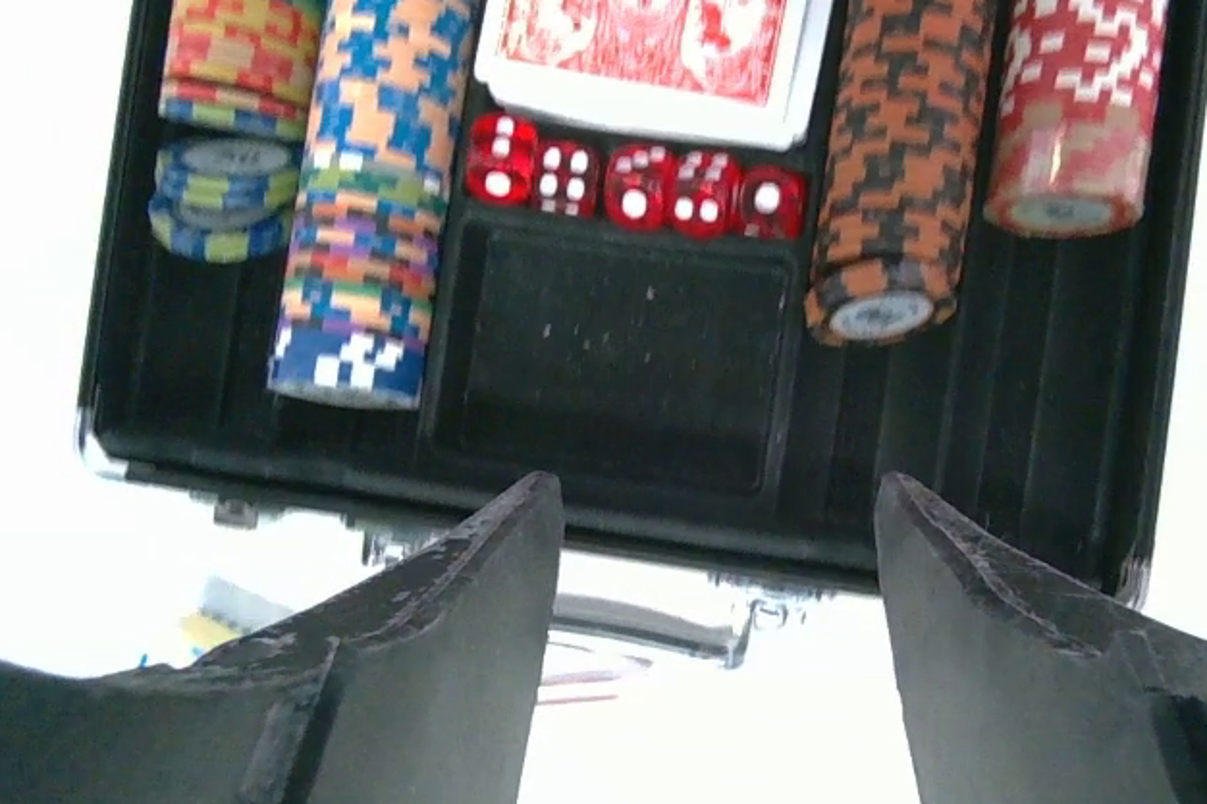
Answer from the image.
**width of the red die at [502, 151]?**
That'd be about 1.8 cm.

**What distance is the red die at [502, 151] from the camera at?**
Roughly 22.9 cm.

